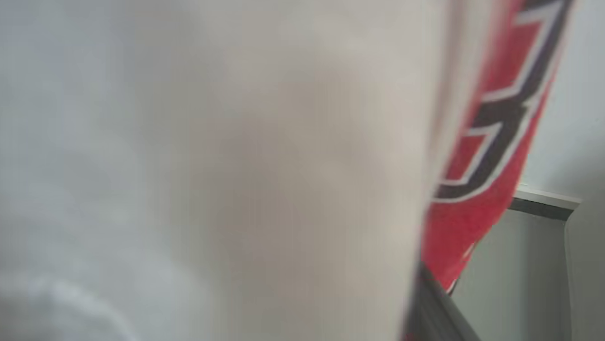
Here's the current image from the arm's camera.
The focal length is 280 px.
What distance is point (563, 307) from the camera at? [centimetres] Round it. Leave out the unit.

42

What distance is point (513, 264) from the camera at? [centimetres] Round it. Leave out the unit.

49

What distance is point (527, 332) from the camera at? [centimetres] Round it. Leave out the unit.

41

